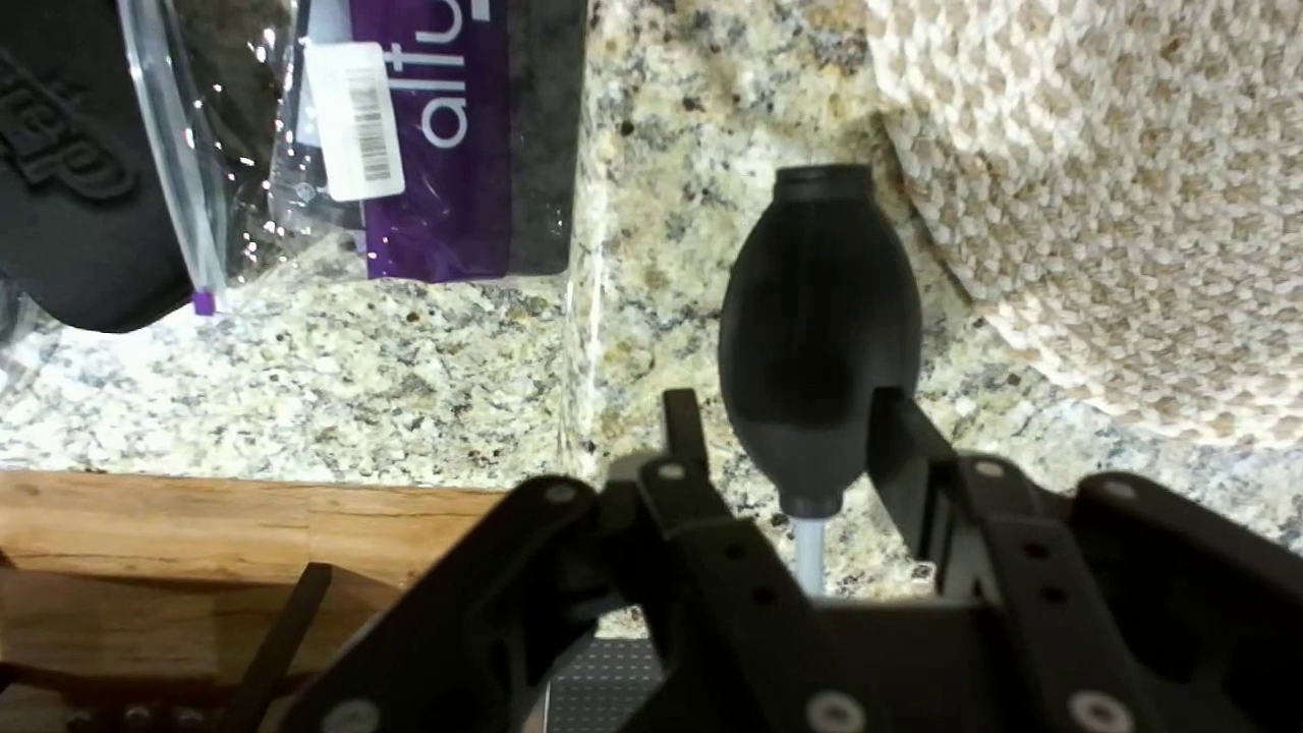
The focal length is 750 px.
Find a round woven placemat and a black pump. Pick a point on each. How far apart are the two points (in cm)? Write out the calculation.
Round woven placemat: pixel (1110, 205), depth ≈ 24.6 cm
Black pump: pixel (820, 315), depth ≈ 17.9 cm
Offset in the image plane ≈ 11.7 cm
Depth offset = 24.6 - 17.9 = 6.7 cm
Straight-line distance = √(offset in the image plane² + depth offset²) = √(11.7² + 6.7²) = 13.5 cm
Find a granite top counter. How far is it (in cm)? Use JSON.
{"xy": [642, 335], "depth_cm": 24.6}
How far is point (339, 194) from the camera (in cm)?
26.1
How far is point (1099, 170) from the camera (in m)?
0.241
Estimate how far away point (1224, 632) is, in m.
0.102
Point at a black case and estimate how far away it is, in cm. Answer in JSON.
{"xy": [81, 193], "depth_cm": 26.5}
